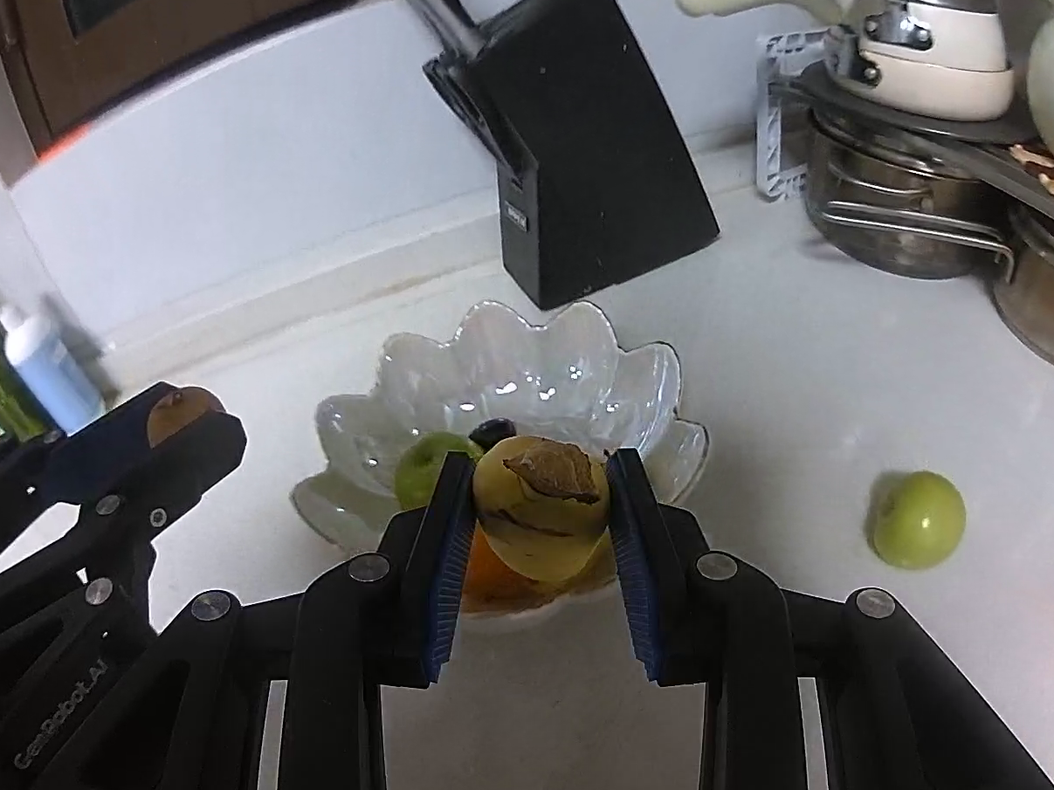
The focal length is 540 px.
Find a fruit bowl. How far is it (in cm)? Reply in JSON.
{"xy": [563, 379], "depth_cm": 30.8}
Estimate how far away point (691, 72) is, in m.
0.45
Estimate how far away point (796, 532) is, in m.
0.24
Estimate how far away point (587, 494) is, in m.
0.10
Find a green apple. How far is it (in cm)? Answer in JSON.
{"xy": [917, 529], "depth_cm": 18.2}
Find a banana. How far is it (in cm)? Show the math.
Position in the image: (539, 493)
Edges: (473, 493), (605, 525)
Span in the image = sqrt((605 - 473)**2 + (525 - 493)**2) = 136 px
Physical span ~ 2.8 cm
Distance from the camera = focal length * physical span / span in the image = 540 * 2.8 / 136 = 11.1 cm
